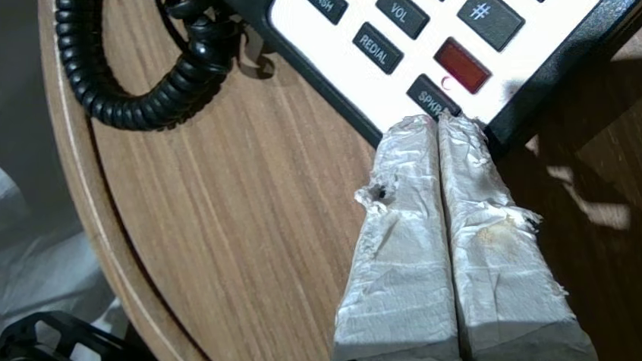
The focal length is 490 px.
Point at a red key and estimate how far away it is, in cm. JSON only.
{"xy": [461, 66], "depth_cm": 13.1}
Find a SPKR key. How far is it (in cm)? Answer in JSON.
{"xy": [429, 98], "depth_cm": 13.7}
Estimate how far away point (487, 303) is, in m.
0.076
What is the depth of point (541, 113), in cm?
12.5
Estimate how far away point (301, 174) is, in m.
0.204
